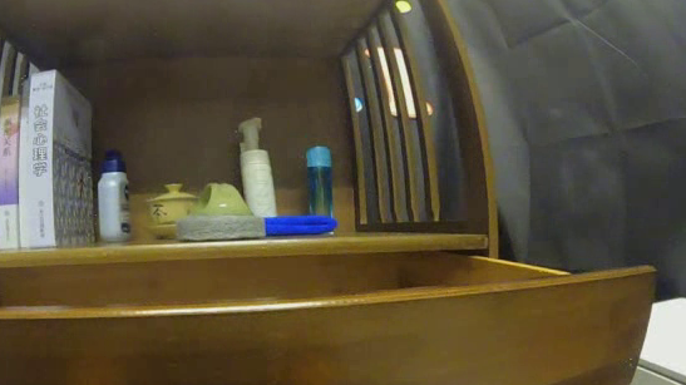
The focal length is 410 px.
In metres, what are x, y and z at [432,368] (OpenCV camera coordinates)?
(0.039, 0.073, 0.144)

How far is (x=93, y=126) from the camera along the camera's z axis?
0.593m

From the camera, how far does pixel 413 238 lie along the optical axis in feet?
1.154

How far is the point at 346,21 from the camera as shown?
23.80 inches

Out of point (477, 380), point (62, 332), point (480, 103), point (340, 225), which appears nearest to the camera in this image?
point (62, 332)

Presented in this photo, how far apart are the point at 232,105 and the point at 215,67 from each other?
9.2cm

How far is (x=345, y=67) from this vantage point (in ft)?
2.357

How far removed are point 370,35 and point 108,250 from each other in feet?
1.727

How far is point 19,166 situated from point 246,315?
1.528ft

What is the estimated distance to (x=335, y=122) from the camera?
729mm

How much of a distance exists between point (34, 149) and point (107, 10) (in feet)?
0.845

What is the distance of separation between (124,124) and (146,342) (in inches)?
24.06

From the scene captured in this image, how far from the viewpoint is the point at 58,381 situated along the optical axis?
0.095m

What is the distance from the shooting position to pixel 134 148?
610 mm

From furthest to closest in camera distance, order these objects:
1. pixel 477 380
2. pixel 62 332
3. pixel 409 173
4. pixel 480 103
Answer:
1. pixel 409 173
2. pixel 480 103
3. pixel 477 380
4. pixel 62 332

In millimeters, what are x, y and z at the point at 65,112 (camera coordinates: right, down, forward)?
(-331, -138, 430)

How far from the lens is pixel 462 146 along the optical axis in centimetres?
40.7

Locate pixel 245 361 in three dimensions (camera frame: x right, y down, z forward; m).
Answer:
(-0.029, 0.062, 0.118)

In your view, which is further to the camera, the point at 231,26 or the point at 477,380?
the point at 231,26

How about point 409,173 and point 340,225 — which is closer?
point 409,173

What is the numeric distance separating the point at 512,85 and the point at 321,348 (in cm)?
128.9

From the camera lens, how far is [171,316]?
11.1 centimetres

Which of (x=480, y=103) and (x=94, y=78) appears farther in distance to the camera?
(x=94, y=78)
